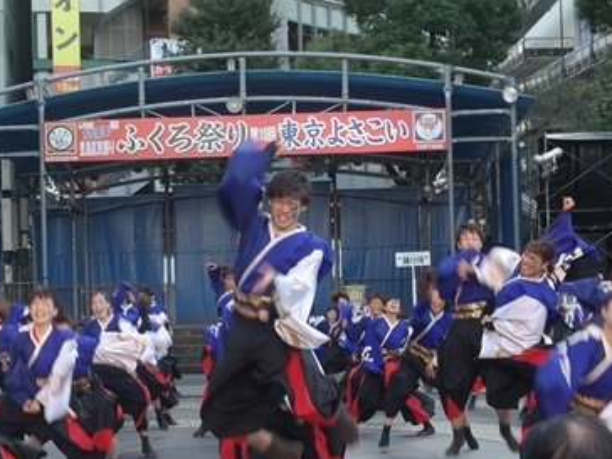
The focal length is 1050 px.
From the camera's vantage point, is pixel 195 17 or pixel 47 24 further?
pixel 47 24

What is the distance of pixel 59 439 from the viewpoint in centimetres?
697

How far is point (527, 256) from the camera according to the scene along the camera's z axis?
8.32m

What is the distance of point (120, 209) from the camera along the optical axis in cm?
2321

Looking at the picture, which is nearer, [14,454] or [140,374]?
[14,454]

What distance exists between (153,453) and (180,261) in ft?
42.6

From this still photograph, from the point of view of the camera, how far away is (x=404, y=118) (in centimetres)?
1794

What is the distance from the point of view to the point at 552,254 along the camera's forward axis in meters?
8.41

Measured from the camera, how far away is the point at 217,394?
6.14m

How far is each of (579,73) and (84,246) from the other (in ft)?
56.8

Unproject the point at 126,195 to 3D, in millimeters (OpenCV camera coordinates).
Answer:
(-4061, -764, 23688)

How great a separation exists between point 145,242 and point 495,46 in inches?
477

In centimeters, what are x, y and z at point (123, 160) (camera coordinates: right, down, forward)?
(-315, -119, 1808)

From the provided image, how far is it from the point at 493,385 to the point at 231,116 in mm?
10279

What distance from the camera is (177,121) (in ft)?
58.4

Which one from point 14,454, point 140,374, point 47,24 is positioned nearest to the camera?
point 14,454

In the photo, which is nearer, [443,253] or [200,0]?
[443,253]

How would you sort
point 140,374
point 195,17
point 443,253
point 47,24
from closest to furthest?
point 140,374 → point 443,253 → point 195,17 → point 47,24

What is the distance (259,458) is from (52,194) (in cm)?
1651

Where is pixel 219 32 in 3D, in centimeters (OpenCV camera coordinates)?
(-236, -532, 2868)

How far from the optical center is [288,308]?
5.92 m

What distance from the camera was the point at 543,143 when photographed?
21225 millimetres

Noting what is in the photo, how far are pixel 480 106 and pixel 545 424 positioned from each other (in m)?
17.2
